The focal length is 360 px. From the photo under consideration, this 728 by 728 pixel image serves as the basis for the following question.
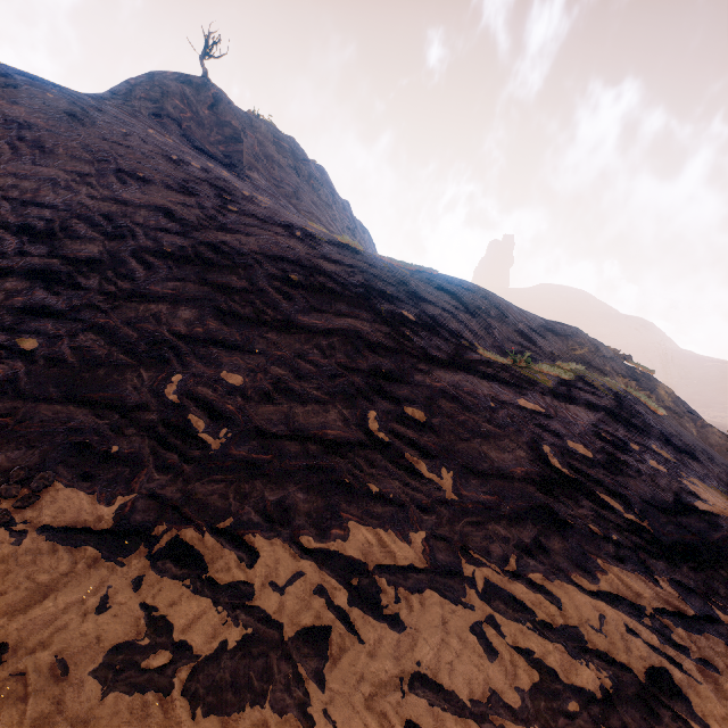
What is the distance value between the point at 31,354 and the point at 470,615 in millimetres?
6561

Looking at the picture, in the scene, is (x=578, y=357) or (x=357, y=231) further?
(x=357, y=231)

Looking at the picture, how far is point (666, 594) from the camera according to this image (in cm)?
411

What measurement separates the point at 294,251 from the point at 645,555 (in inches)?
382

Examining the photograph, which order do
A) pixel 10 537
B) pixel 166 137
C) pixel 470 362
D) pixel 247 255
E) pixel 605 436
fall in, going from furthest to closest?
pixel 166 137 → pixel 247 255 → pixel 470 362 → pixel 605 436 → pixel 10 537

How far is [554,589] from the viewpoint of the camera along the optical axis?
3.76m

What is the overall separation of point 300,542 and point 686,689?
353 centimetres

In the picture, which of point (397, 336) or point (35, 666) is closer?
point (35, 666)

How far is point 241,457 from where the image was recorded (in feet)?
14.5

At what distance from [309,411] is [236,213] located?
8.83 meters

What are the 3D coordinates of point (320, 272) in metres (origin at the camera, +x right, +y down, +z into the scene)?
(-1.16, -2.43, 9.64)

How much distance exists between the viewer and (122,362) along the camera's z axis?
18.2 ft

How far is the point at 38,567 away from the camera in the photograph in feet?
9.45

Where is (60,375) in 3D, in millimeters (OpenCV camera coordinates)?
(-4200, 165, 5043)

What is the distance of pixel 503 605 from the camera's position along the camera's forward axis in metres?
3.43

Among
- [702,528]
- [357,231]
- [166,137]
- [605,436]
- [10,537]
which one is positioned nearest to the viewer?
[10,537]

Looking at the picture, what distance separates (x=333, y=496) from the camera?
13.8 feet

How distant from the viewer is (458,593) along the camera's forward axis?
3434mm

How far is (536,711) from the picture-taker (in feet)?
8.71

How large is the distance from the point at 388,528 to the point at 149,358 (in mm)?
4447

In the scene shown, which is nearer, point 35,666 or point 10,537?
point 35,666

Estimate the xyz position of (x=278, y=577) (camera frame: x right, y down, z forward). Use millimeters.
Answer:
(-759, 1886, 3219)

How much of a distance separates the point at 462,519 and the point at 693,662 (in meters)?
2.30
